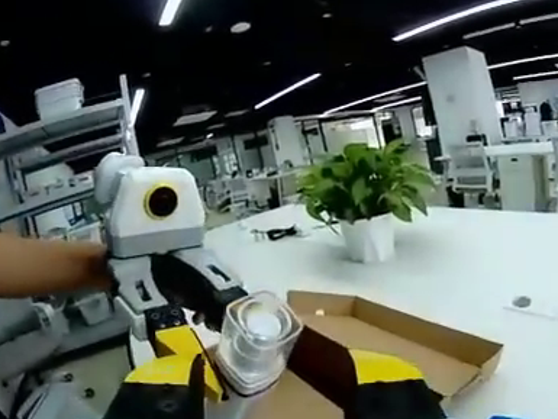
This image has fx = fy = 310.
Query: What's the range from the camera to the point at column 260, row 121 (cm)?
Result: Roughly 646.2 cm
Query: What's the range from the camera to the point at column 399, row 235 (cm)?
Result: Roughly 96.1 cm
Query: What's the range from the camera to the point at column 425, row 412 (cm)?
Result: Roughly 6.2 cm
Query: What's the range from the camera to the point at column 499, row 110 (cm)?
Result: Roughly 487.5 cm
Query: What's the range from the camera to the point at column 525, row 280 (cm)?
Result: Roughly 46.5 cm
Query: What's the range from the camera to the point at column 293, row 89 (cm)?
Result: Roughly 571.9 cm
